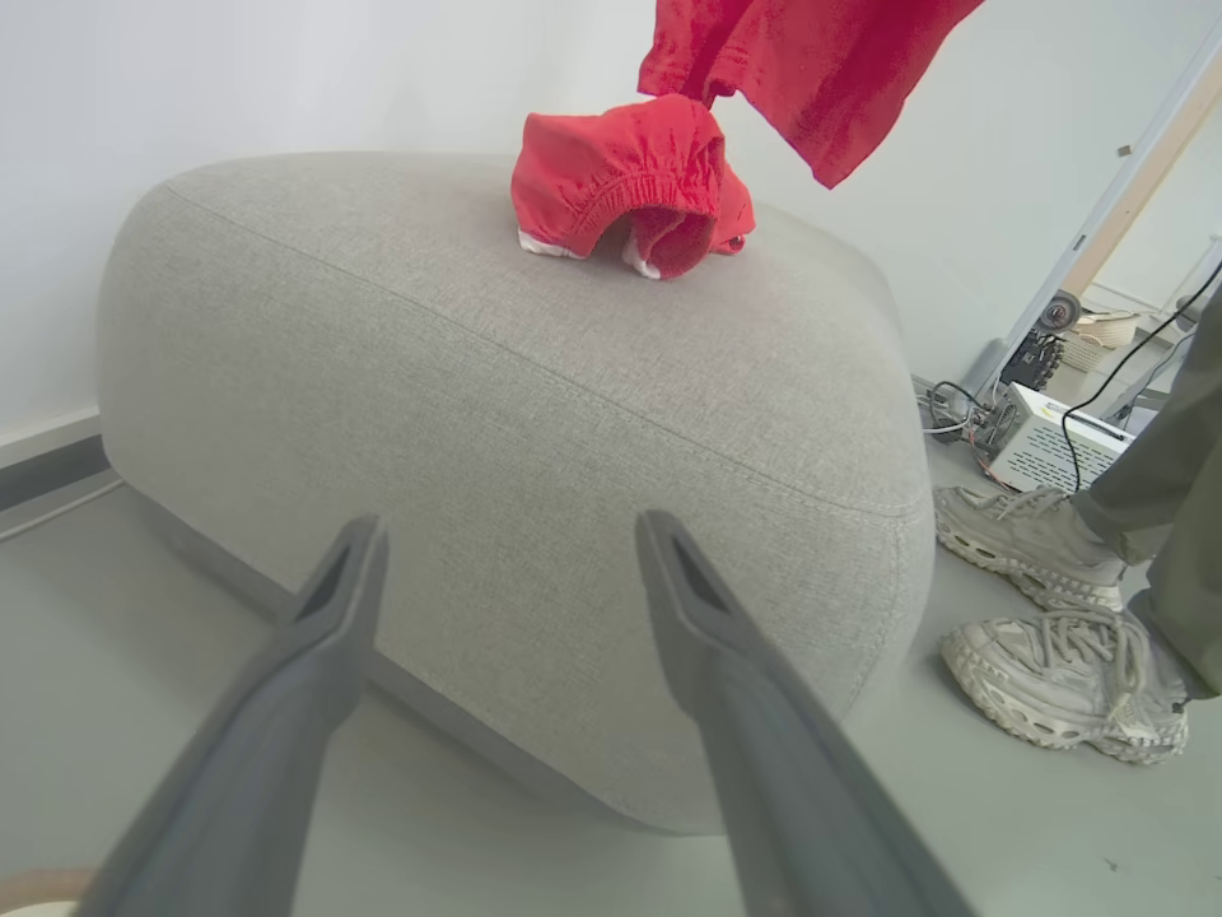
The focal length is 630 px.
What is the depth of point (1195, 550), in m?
0.584
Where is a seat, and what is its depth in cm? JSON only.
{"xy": [497, 383], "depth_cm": 31.9}
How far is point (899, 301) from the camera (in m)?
1.361
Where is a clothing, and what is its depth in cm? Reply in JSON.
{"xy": [630, 180], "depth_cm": 32.4}
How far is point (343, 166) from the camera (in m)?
0.446
